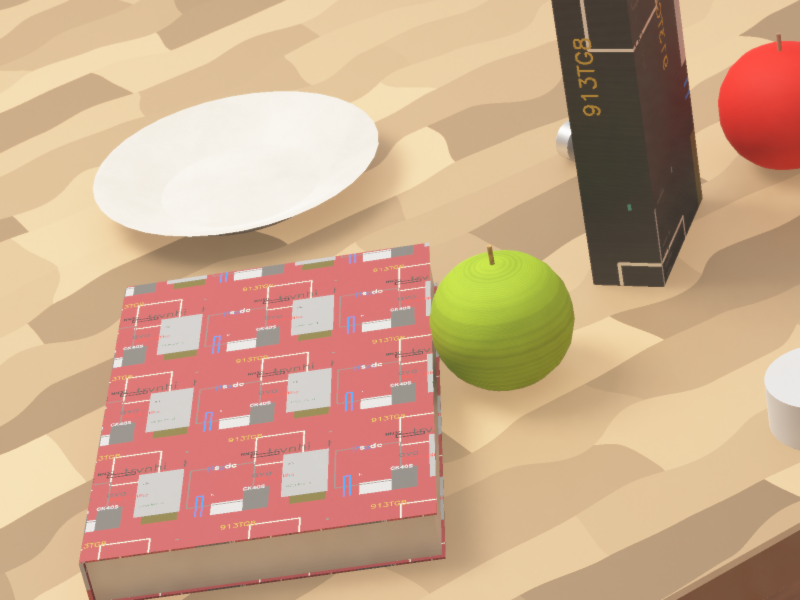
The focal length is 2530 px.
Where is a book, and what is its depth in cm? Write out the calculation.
Position in the image: (269, 429)
Opposite edges: (99, 446), (440, 400)
Apparent span = sqrt((440 - 99)^2 + (446 - 400)^2) = 344 px
True span ≈ 16.6 cm
Distance = focal length * true span / apparent span = 2530 * 16.6 / 344 = 122.1 cm
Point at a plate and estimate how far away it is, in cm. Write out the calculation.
Position in the image: (235, 164)
Opposite edges: (95, 200), (376, 130)
Apparent span = sqrt((376 - 95)^2 + (200 - 130)^2) = 290 px
True span ≈ 16.6 cm
Distance = focal length * true span / apparent span = 2530 * 16.6 / 290 = 144.8 cm
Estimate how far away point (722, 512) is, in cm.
113.0
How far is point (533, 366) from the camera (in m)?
1.212
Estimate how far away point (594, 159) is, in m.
1.268
